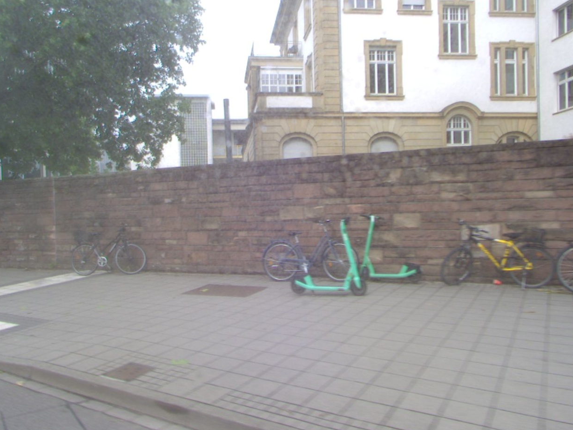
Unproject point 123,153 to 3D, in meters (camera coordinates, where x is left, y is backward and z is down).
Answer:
(7.02, -19.31, -2.55)

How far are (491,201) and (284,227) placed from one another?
3727 mm

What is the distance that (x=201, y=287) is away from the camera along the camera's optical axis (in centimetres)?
817

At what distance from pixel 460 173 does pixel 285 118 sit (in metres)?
16.2

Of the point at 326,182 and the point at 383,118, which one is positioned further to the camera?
the point at 383,118

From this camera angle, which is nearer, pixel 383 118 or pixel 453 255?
pixel 453 255

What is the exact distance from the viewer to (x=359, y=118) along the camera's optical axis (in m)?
23.8

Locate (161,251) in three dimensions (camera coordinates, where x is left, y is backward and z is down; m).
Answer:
(2.81, -10.16, 0.78)

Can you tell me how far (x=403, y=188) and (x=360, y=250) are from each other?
4.37 feet

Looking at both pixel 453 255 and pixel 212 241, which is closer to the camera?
pixel 453 255

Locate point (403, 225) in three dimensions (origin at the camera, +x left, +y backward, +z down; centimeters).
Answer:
(-208, -827, 18)

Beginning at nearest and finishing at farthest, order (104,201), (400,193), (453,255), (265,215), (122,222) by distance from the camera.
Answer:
1. (453,255)
2. (400,193)
3. (265,215)
4. (122,222)
5. (104,201)

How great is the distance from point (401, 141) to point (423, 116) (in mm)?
1676

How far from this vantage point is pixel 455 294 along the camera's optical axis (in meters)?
7.03

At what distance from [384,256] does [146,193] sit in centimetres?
546

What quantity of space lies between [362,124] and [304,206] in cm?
1598

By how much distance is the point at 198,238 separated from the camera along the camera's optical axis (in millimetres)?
9820

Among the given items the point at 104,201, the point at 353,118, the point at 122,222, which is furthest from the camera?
the point at 353,118

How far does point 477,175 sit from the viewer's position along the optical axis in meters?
7.85

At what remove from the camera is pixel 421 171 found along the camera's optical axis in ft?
26.7

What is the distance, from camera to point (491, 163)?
775 cm

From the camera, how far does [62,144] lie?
20115mm

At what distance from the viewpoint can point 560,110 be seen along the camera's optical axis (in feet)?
78.9
